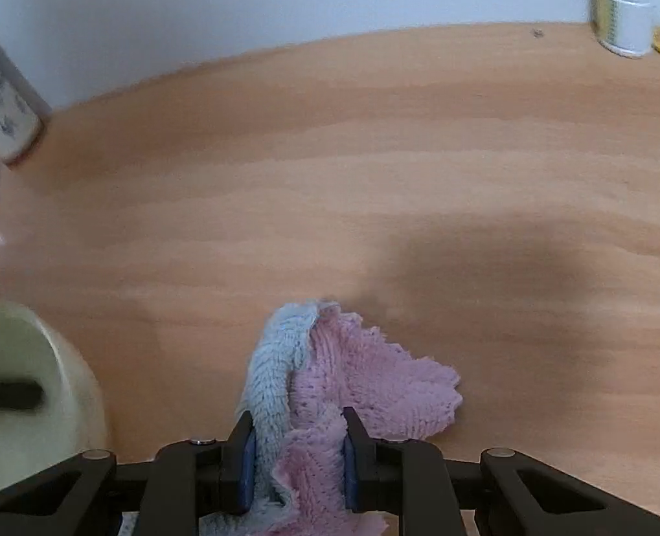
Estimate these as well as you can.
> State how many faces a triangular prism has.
A triangular prism has five faces.
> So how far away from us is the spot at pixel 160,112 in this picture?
37.3 centimetres
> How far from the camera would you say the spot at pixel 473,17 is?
30.1 centimetres
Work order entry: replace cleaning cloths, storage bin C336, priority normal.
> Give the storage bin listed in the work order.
Bin C336
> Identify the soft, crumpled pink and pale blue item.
It is a cloth, held between the gripper's jaws.
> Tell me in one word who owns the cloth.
I can't tell from the photo.
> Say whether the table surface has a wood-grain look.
Yes, it does.
